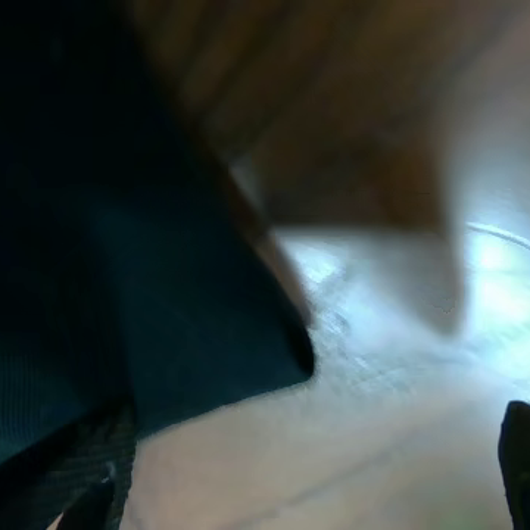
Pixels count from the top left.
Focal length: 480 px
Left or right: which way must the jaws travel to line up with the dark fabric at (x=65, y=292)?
Left.
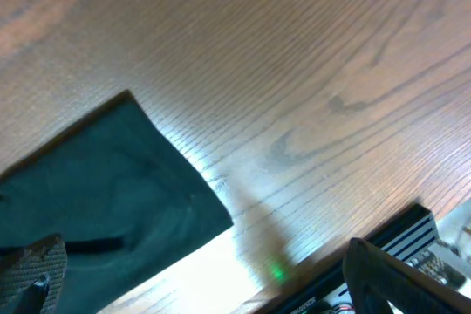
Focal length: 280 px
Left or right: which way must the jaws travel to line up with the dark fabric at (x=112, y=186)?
Left.
